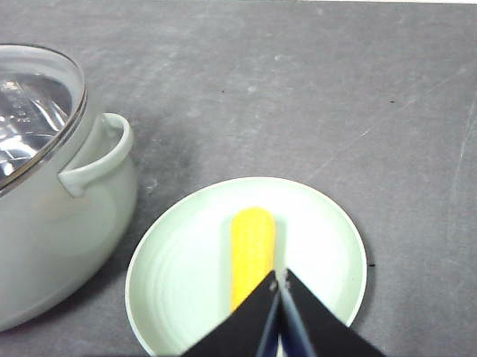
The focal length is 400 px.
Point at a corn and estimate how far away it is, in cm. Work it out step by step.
Pixel: (250, 252)
Opposite edges: (230, 259), (273, 259)
Size in pixels = 273 - 230 = 43 px
Physical size ~ 3.6 cm
Distance from the camera = focal length * physical size / size in pixels = 400 * 3.6 / 43 = 33.5 cm
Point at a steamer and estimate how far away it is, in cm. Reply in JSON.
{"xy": [42, 204], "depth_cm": 28.2}
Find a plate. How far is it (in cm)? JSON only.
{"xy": [194, 275], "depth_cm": 36.0}
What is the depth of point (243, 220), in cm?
35.2
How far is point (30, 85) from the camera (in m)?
0.395
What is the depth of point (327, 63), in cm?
58.1
